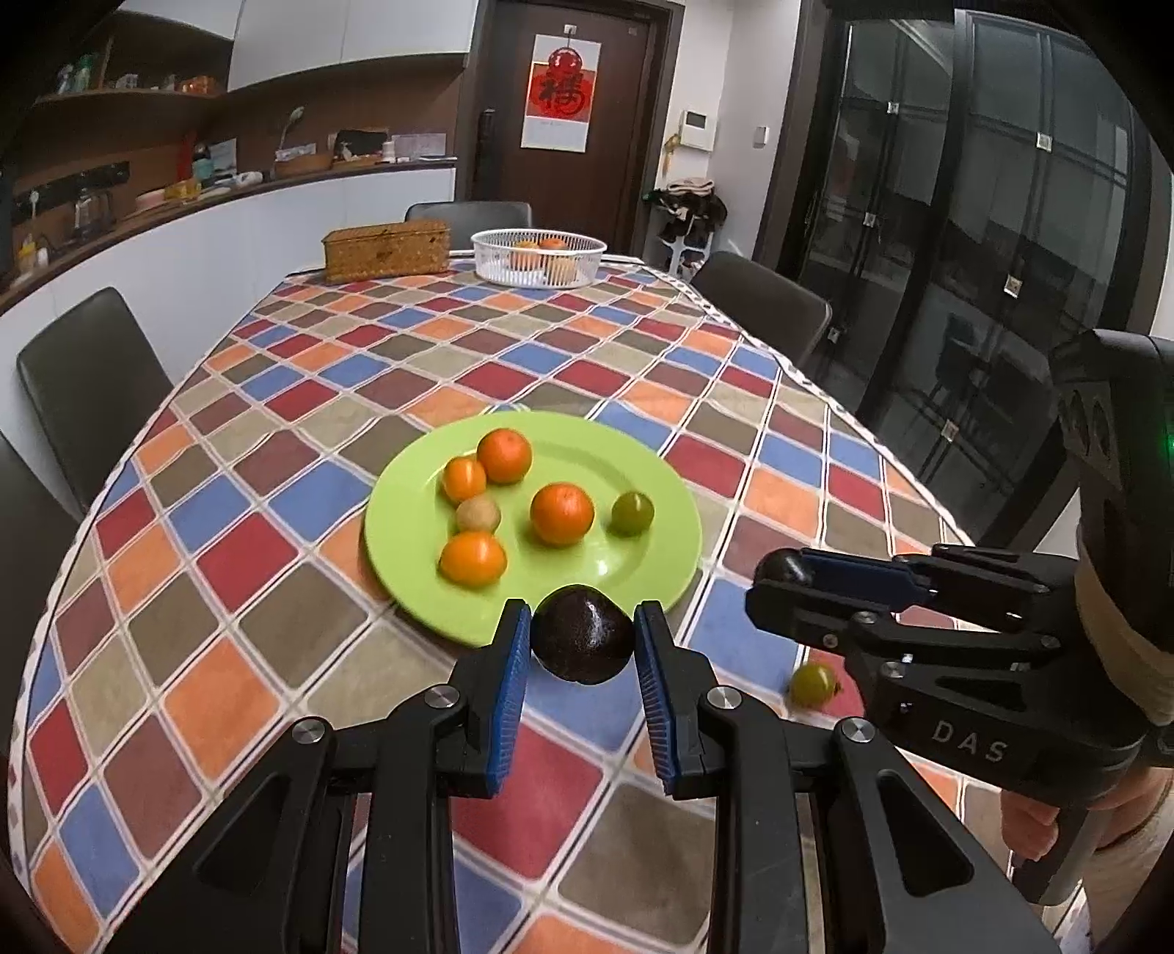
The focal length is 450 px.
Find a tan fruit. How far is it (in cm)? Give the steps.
Pixel: (478, 514)
Edges: (456, 512), (500, 513)
Apparent size = sqrt((500 - 456)^2 + (513 - 512)^2) = 44 px
True size: about 2.8 cm
Distance = focal length * true size / apparent size = 450 * 2.8 / 44 = 28.6 cm
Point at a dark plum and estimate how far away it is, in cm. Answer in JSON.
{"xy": [582, 635], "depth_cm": 11.4}
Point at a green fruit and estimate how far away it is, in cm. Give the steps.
Pixel: (633, 513)
Edges: (628, 536), (637, 491)
Apparent size = sqrt((637 - 628)^2 + (536 - 491)^2) = 46 px
True size: about 3.0 cm
Distance = focal length * true size / apparent size = 450 * 3.0 / 46 = 29.3 cm
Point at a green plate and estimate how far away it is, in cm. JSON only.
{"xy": [412, 529], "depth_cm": 27.2}
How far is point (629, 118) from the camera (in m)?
1.725
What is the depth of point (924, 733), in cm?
6.8
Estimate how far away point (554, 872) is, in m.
0.147
